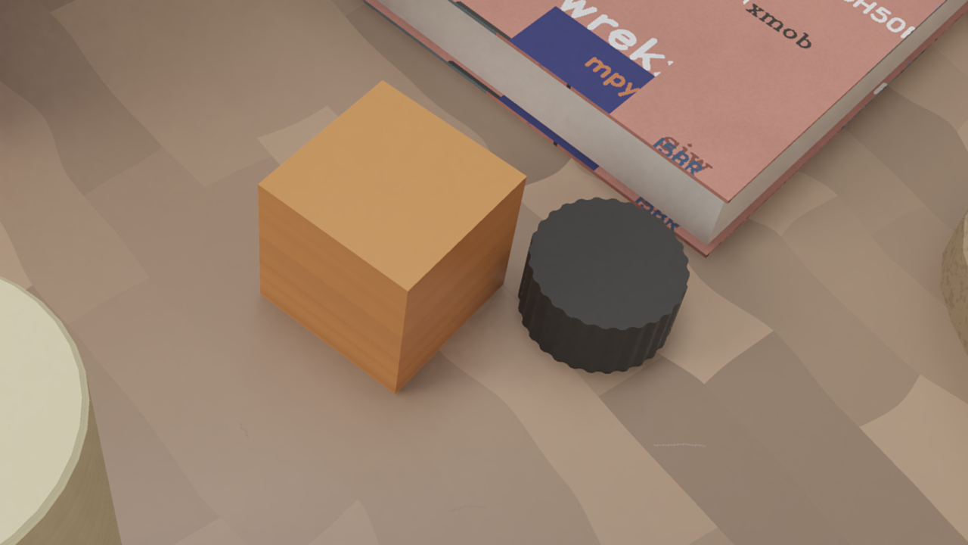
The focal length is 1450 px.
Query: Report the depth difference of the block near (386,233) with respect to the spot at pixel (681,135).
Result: -41 millimeters
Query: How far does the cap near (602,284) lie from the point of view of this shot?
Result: 270 millimeters
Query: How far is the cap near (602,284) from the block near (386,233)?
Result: 45 millimeters
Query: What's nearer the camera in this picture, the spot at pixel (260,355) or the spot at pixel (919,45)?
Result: the spot at pixel (260,355)
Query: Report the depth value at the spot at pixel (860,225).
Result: 305 millimeters
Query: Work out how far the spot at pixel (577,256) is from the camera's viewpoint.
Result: 273 millimeters
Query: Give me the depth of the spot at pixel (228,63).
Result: 312 millimeters
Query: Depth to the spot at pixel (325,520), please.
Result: 252 millimeters
